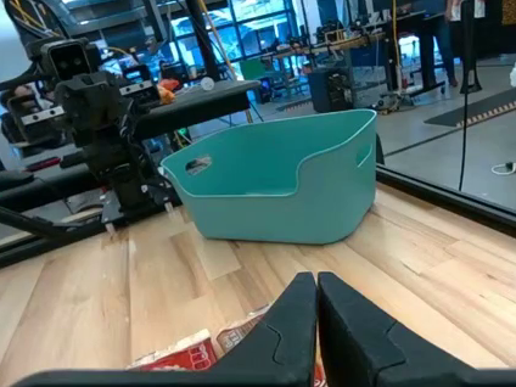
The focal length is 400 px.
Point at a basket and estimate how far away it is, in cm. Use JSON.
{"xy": [273, 180], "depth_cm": 66.0}
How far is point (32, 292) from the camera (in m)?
0.545
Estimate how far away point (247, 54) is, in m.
4.851
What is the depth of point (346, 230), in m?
0.473
